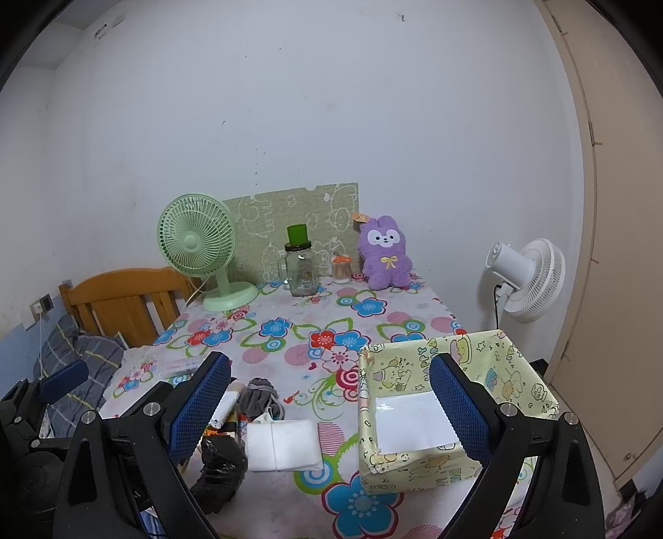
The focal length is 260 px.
Prompt: Would a 8 centimetres slot accommodate the purple plush bunny widthwise? (yes/no)
Response: No.

Prompt: Which one is closer up, the wooden bed headboard or the green lid? Reply in plain English.
Response: The green lid is nearer.

